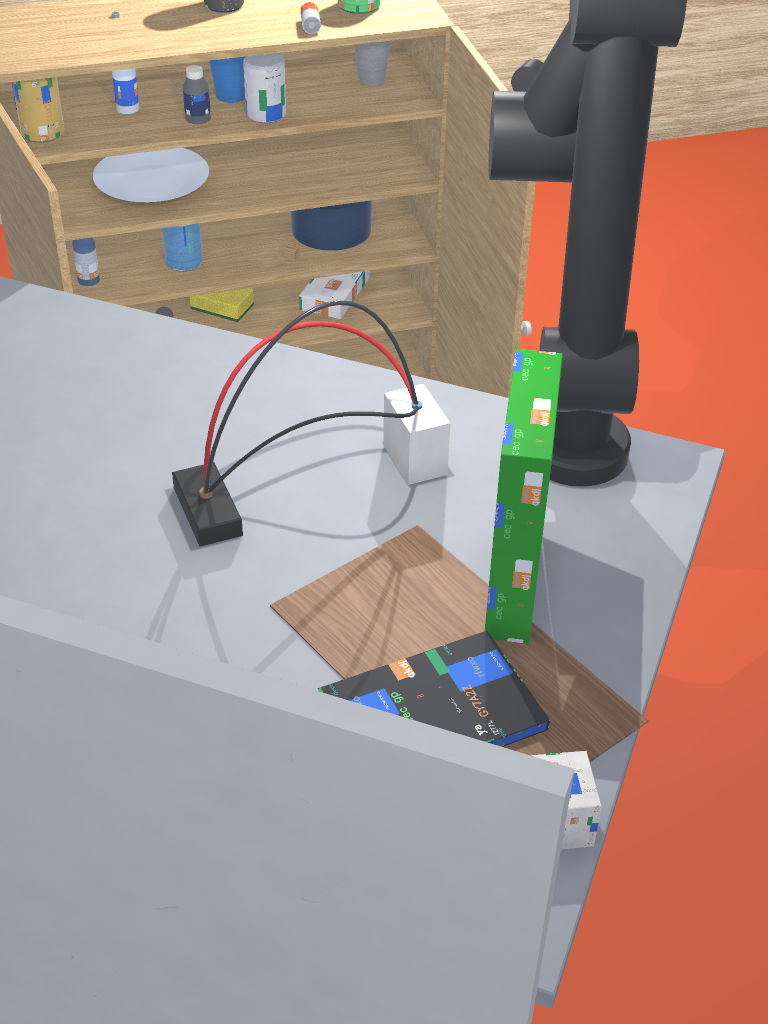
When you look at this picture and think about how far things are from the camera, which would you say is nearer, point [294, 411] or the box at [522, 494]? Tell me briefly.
the box at [522, 494]

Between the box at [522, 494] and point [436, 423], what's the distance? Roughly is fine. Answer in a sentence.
My estimate is 0.3 metres.

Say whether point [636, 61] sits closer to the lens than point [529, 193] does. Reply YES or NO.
YES

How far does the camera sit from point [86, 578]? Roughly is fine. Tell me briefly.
Maybe 1.7 metres.

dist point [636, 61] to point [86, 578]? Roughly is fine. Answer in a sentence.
My estimate is 0.9 metres.

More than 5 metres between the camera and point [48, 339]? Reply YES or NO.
NO

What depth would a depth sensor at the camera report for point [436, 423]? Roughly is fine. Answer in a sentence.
That's 1.8 metres.

